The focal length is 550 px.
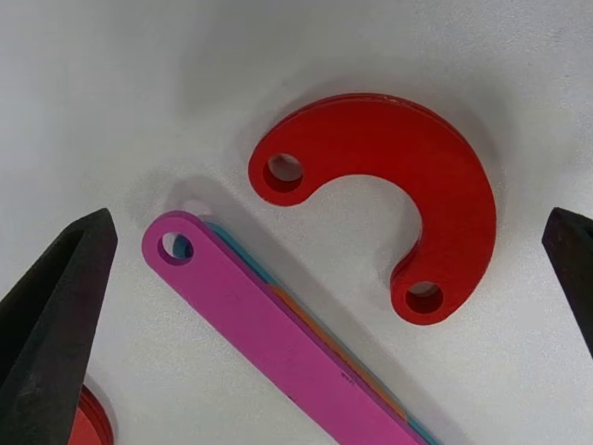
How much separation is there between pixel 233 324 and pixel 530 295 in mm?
83

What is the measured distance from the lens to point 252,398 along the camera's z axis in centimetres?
17.8

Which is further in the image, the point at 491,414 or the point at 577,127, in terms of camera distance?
the point at 491,414

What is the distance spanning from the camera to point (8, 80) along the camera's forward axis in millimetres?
147

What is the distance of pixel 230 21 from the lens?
134 millimetres

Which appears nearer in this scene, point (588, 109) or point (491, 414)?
point (588, 109)

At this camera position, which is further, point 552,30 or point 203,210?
point 203,210

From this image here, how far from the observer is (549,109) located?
132 millimetres

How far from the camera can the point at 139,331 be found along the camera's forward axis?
17.3 cm

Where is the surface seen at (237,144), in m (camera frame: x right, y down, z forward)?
(-0.015, -0.020, 0.145)

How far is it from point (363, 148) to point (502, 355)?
0.08 meters

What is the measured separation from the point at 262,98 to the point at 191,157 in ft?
0.08

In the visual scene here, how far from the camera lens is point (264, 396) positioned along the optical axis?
177mm

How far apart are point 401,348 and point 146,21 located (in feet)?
0.37

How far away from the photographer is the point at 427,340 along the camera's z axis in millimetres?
161

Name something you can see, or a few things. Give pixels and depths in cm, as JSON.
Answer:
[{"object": "red curve", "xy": [440, 182], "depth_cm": 13.7}, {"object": "pink strip", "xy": [302, 357], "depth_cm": 15.6}]

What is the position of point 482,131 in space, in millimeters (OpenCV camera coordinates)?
(45, -22, 136)

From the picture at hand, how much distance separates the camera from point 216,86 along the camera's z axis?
0.14 metres
